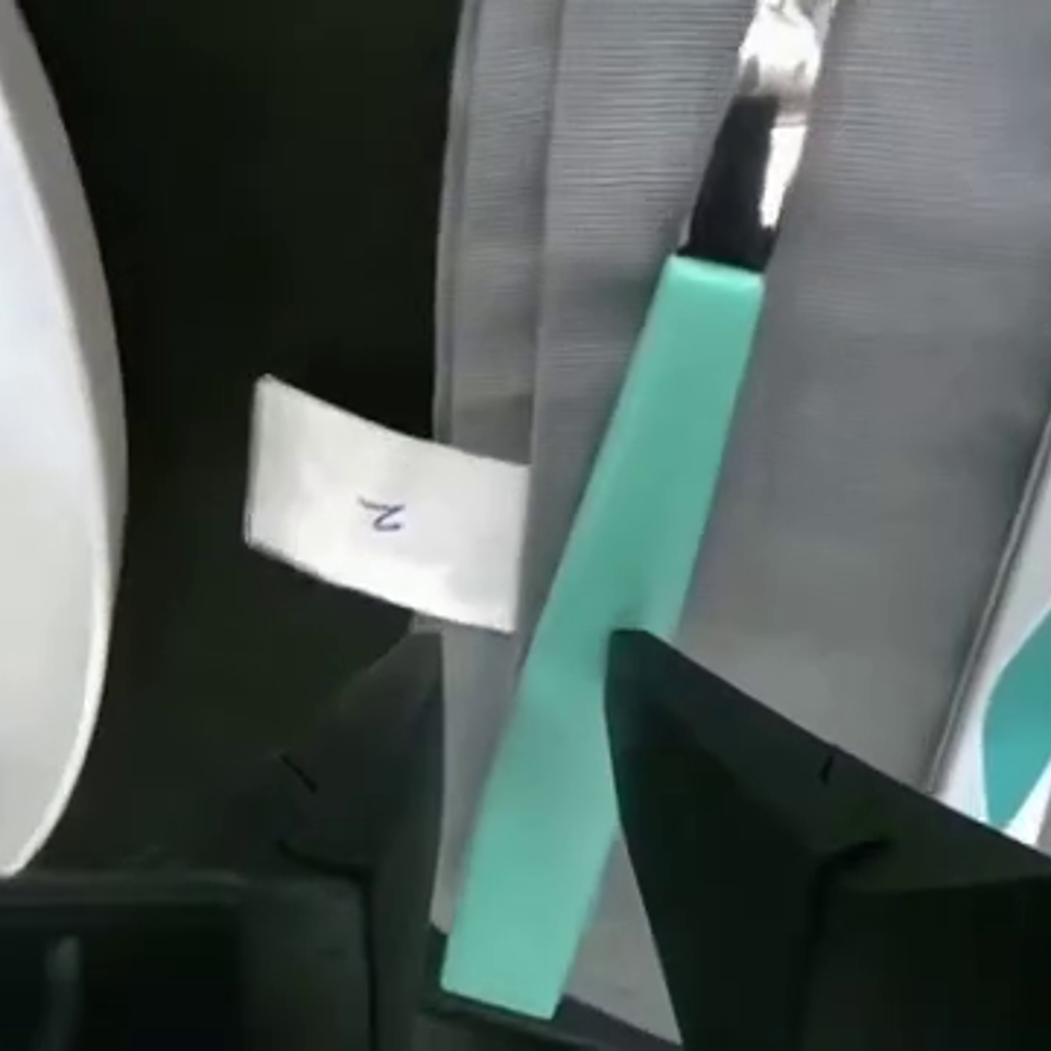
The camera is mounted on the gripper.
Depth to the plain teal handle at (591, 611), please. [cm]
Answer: 11.5 cm.
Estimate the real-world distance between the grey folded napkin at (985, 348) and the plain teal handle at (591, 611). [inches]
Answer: 2.1 in.
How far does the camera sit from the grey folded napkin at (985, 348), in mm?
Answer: 104 mm.
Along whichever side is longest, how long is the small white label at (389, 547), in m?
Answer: 0.036 m.
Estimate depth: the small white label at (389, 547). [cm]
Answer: 12.1 cm.
